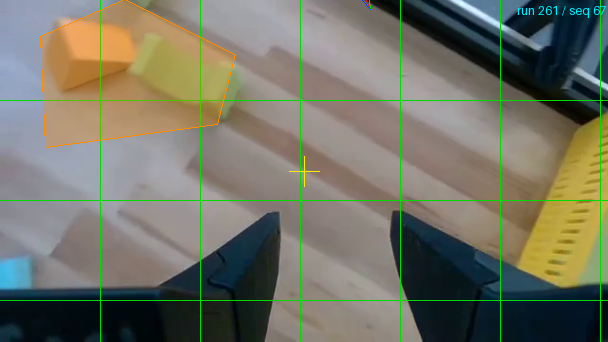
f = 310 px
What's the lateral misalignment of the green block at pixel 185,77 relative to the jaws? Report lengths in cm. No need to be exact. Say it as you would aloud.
left by ten centimetres

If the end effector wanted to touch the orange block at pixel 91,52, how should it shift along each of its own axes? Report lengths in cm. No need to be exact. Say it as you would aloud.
left by fifteen centimetres, up by six centimetres and forward by twelve centimetres

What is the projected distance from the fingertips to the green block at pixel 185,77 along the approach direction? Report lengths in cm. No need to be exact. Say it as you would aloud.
twelve centimetres

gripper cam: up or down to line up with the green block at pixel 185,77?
up

